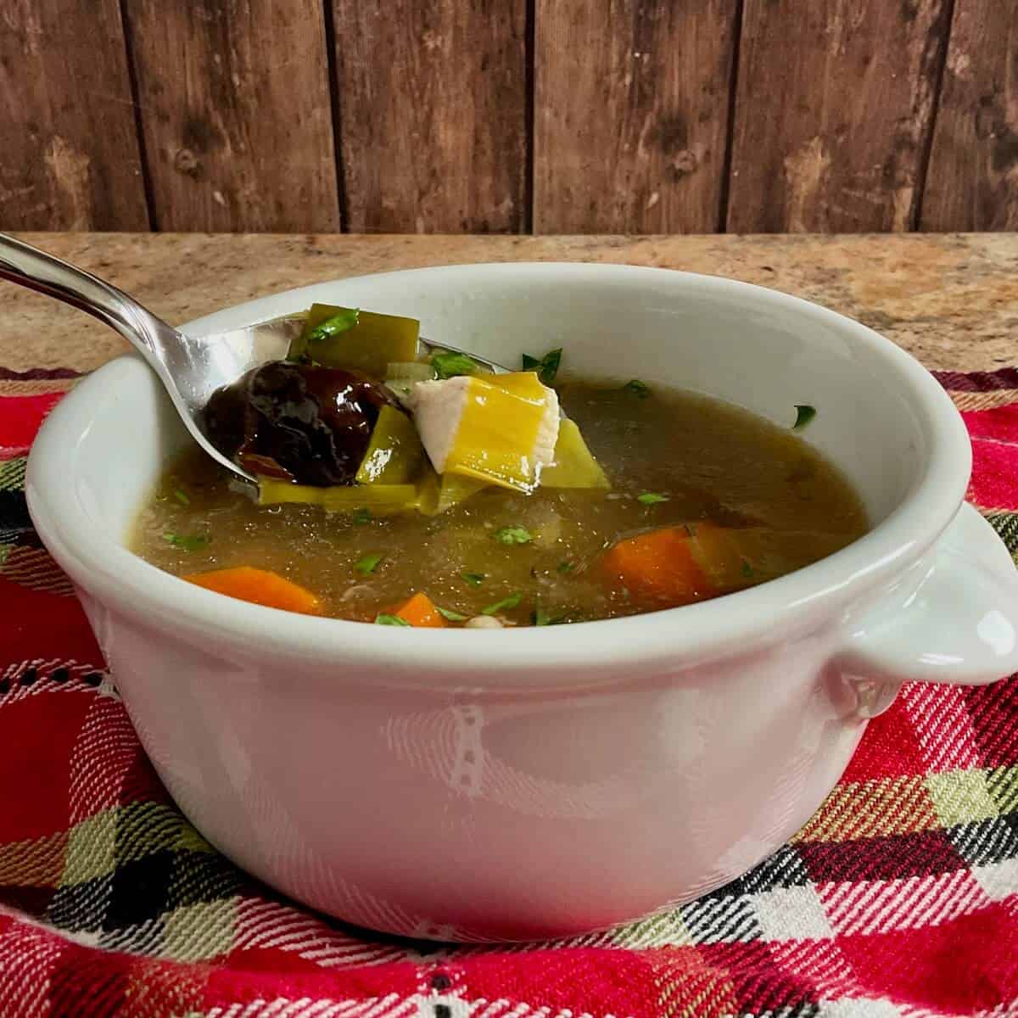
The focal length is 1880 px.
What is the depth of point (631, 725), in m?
0.228
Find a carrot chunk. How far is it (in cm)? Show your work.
Location: (682, 563)
Edge pixels: (605, 569), (755, 555)
Size in the image = sqrt((755 - 605)^2 + (569 - 555)^2) = 151 px
True size ≈ 2.2 cm
Depth = focal length * true size / size in the image = 1880 * 2.2 / 151 = 27.4 cm
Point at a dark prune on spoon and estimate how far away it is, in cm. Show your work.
Location: (296, 422)
Edge pixels: (207, 422), (394, 403)
Size in the image = sqrt((394 - 207)^2 + (422 - 403)^2) = 188 px
True size ≈ 3.0 cm
Depth = focal length * true size / size in the image = 1880 * 3.0 / 188 = 30.0 cm
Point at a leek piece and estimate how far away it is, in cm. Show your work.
Location: (340, 495)
Edge pixels: (259, 492), (416, 500)
Size in the image = sqrt((416 - 259)^2 + (500 - 492)^2) = 157 px
True size ≈ 2.5 cm
Depth = focal length * true size / size in the image = 1880 * 2.5 / 157 = 29.9 cm
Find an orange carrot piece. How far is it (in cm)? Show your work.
Location: (259, 589)
Edge pixels: (184, 576), (320, 602)
Size in the image = sqrt((320 - 184)^2 + (602 - 576)^2) = 138 px
True size ≈ 2.0 cm
Depth = focal length * true size / size in the image = 1880 * 2.0 / 138 = 27.2 cm
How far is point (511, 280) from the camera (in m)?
0.332
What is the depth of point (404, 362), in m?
0.318
